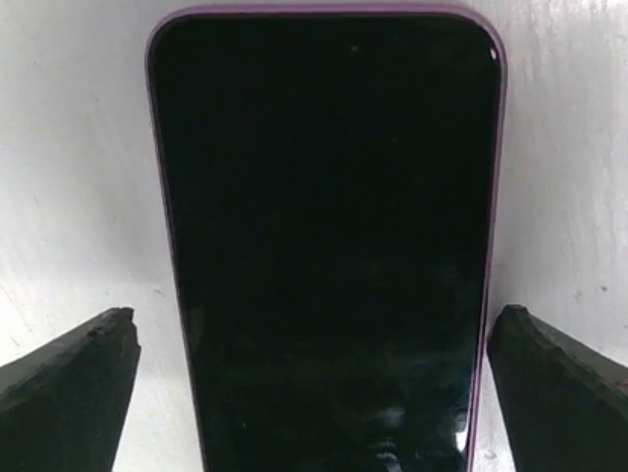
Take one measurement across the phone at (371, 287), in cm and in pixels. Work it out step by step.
True span: about 7.1 cm
Edge pixels: (177, 287), (485, 287)
Span in pixels = 485 - 177 = 308 px
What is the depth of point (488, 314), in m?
0.15
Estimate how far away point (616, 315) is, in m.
0.15
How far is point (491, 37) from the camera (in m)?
0.12
